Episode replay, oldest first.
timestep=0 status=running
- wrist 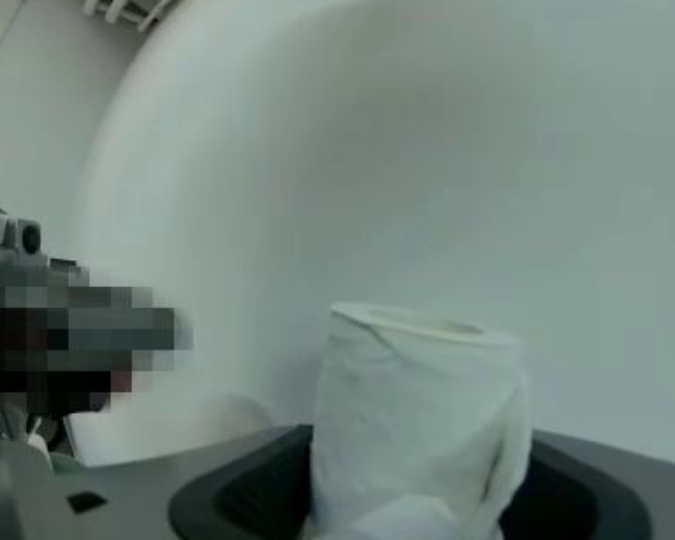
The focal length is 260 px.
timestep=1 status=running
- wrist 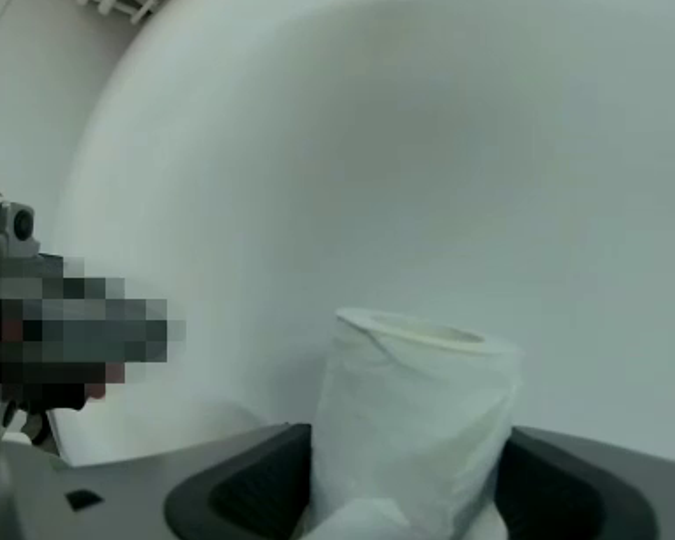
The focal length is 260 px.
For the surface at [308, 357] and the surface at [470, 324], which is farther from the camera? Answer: surface at [308, 357]
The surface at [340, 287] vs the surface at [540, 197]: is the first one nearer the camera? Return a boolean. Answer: false
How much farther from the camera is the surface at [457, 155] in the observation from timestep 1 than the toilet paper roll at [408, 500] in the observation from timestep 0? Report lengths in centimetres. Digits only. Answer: 8.8
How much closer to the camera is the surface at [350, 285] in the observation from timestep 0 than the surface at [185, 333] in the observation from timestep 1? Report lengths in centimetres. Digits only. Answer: 8.0
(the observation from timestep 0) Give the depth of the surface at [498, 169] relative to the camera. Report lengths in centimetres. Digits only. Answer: 12.3
